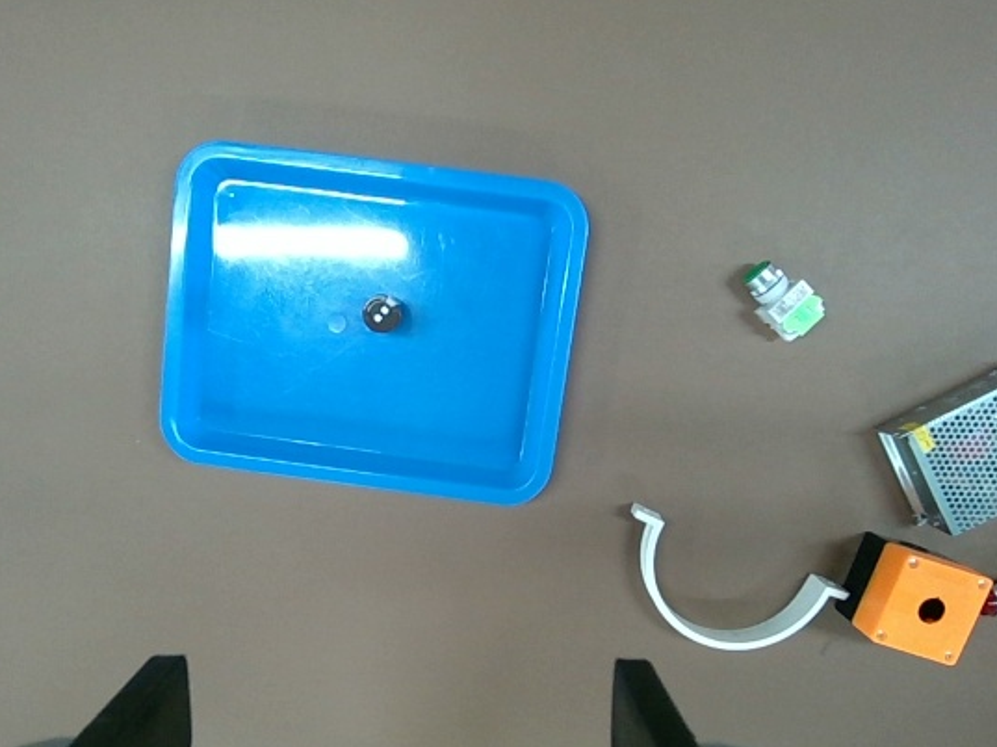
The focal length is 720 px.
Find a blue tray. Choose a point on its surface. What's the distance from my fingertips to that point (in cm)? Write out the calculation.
Where the fingertips would meet: pixel (400, 700), depth ≈ 16.4 cm
Blue tray: pixel (288, 381), depth ≈ 62.3 cm
Forward = object depth − fingertip depth = 62.3 − 16.4 = 45.9 cm
Right of the fingertips ≈ -12.6 cm
Down from the fingertips ≈ -10.2 cm
Distance = √(forward² + right² + down²) = √(45.9² + (-12.6)² + (-10.2)²) = 48.7 cm
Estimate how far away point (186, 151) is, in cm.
59.6
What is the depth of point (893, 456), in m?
0.601
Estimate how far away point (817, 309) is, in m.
0.566
